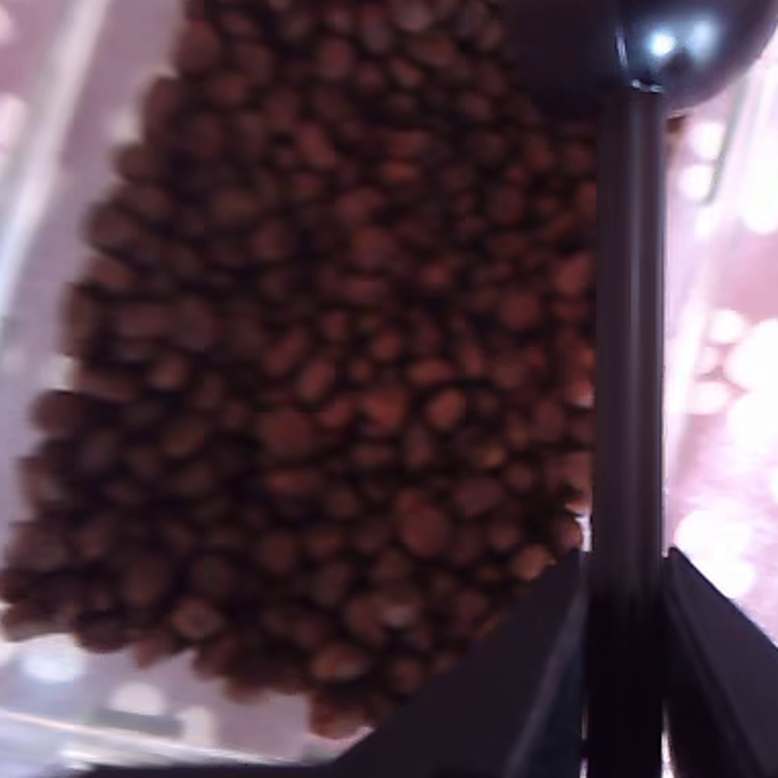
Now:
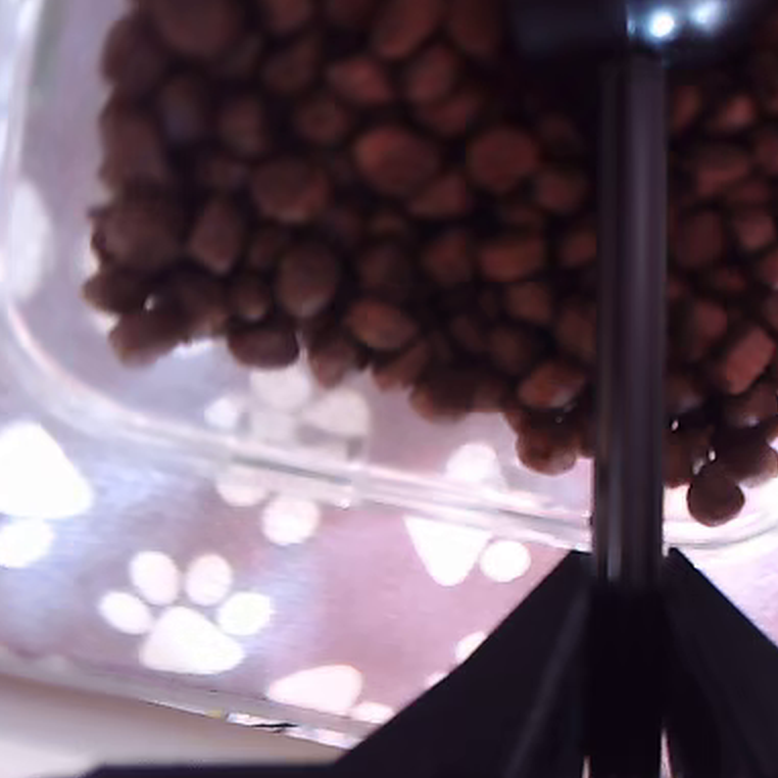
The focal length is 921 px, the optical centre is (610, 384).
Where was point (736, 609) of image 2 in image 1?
on the gripper
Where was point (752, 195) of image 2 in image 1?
[500, 501]
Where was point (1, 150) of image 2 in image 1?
out of view
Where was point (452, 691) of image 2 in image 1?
on the gripper
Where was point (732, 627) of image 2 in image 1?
on the gripper
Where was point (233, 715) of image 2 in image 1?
out of view
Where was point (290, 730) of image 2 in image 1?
out of view
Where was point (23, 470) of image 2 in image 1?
out of view
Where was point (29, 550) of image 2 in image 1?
out of view
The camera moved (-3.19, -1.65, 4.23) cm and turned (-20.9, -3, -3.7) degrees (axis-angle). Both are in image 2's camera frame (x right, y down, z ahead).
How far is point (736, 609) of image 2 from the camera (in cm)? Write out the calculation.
Same point in image 1: it moves with the camera, so can't triangulate
Estimated depth ≈ 10.9 cm
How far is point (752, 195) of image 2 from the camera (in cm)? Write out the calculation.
Same point in image 1: (500, 501)
Lens distortion: small
Without the rotation = (500, 501) rotated by (20.9, 3, 3.7) degrees = (551, 155)
Parallax in x = 551 - 752 = -201 px
Pixels from centre = 551 - 610 = -59 px
Depth = (focal length · move right - pixels from centre · move ahead) / parallax = (921 · (-3.19) - (-59) · 4.23) / (-201) = (-2937.99 - (-249.57)) / (-201) = -2688.42 / (-201) = 13.4 cm
